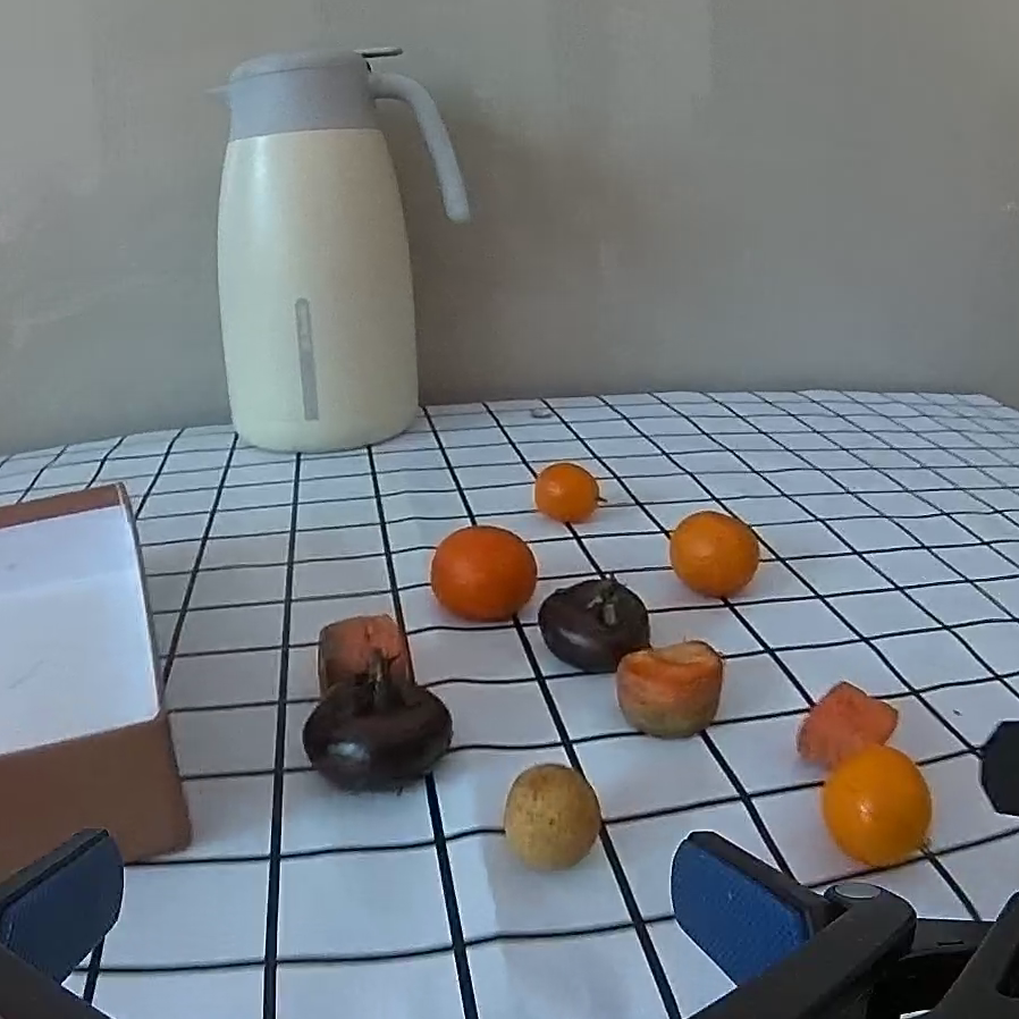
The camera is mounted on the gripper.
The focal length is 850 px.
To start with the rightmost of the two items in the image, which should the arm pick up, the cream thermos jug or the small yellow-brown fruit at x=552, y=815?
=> The small yellow-brown fruit
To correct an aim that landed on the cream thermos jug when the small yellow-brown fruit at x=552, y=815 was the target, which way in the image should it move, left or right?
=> Right
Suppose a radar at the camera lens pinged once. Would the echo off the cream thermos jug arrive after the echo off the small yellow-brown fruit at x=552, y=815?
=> Yes
